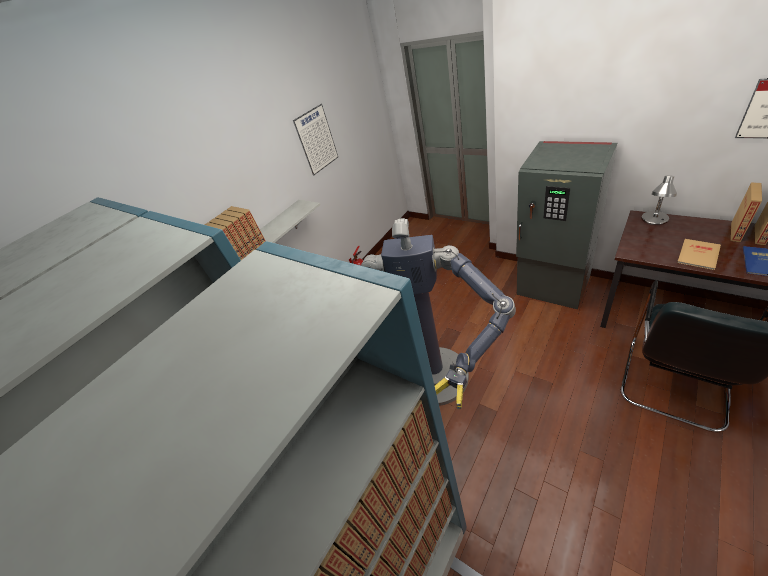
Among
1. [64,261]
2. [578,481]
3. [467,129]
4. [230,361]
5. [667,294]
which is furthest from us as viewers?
[467,129]

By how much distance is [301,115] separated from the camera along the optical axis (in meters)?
3.11

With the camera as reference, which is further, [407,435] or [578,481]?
[578,481]

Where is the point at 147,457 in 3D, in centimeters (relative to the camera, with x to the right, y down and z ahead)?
(-43.1, 30.9, 66.2)

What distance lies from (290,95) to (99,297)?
2468 mm

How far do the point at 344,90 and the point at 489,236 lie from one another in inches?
86.85

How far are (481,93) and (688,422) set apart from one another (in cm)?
312.6

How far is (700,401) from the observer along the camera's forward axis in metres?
2.44

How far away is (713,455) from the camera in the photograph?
220.6cm

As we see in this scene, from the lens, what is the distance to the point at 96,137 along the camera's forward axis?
2.03 metres

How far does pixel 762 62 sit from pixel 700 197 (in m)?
0.85

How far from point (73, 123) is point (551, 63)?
2975 millimetres

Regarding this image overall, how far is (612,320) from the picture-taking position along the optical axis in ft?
10.03

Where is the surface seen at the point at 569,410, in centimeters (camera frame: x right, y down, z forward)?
(132.3, 87.4, 259.0)

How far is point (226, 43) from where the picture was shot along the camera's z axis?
2.48m

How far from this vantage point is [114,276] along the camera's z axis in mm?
1198

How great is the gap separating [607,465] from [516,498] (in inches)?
24.19

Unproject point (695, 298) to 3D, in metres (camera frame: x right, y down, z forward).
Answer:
(2.605, 0.088, 3.036)

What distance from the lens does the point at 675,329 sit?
1902mm

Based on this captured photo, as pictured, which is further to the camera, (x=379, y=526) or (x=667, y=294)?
(x=667, y=294)

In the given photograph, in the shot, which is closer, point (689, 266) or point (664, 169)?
point (689, 266)

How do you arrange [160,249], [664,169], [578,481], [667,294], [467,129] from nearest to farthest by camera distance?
[160,249]
[578,481]
[664,169]
[667,294]
[467,129]

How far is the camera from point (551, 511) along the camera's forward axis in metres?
2.18
